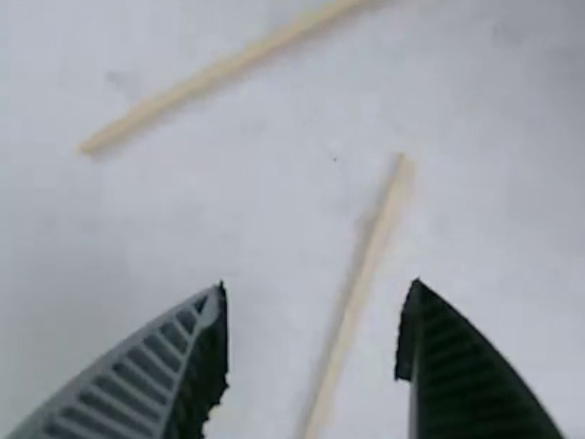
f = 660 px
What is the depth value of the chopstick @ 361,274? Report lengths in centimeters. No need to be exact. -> 23 centimeters
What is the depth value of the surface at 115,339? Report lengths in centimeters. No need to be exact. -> 27 centimeters
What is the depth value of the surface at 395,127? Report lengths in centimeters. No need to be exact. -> 22 centimeters
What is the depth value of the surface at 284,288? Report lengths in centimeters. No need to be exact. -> 24 centimeters
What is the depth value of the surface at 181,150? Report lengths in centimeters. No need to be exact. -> 24 centimeters
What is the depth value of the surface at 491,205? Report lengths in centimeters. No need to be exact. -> 22 centimeters
